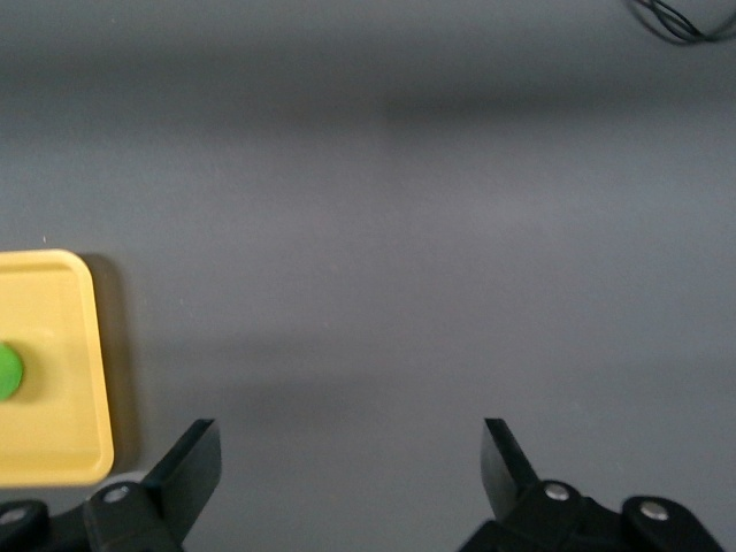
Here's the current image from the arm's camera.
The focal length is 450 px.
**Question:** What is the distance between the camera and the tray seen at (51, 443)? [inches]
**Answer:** Close to 20.6 inches.

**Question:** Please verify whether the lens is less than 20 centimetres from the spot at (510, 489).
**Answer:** Yes

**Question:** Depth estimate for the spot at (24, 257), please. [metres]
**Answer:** Somewhere near 0.476 metres.

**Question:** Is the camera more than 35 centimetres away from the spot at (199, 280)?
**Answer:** Yes

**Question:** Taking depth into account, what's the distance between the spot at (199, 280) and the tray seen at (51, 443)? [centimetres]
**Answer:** Around 27.1 centimetres.

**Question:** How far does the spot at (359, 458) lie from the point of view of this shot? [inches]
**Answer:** It's roughly 20.0 inches from the lens.

